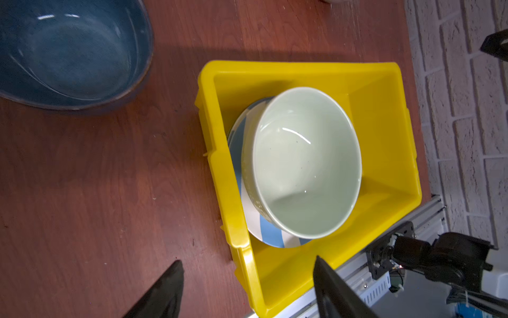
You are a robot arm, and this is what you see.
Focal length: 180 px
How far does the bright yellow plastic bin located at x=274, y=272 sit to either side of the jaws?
From here, 33mm right.
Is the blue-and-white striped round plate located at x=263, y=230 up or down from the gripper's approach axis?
It's down.
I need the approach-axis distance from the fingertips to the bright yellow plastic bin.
83mm or so.
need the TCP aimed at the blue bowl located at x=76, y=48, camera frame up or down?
Shift up, then it points at the blue bowl.
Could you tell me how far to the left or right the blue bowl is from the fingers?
For the blue bowl: 187mm left.
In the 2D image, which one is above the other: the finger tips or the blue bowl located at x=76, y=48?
In the 2D image, the blue bowl located at x=76, y=48 is above the finger tips.
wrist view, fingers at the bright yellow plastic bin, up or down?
Looks like down.
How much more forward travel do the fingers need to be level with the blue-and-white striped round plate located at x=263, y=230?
Roughly 111mm ahead of the tips.
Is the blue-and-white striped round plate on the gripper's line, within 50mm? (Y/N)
N
